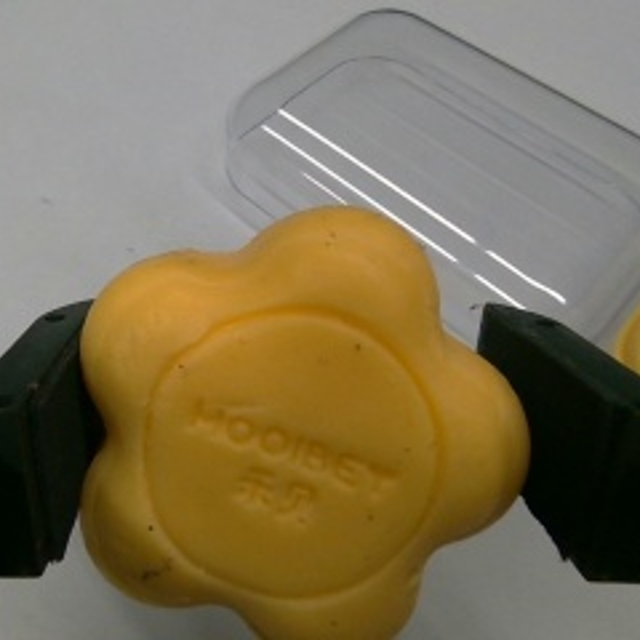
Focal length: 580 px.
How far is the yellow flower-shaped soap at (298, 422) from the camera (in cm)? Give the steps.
True span: about 5.5 cm
Endpoints: (106, 420), (525, 426)
Apparent span = sqrt((525 - 106)^2 + (426 - 420)^2) = 419 px
Depth = focal length * true span / apparent span = 580 * 5.5 / 419 = 7.6 cm
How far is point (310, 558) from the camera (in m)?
0.07
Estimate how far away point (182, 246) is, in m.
0.19
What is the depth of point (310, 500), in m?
0.07
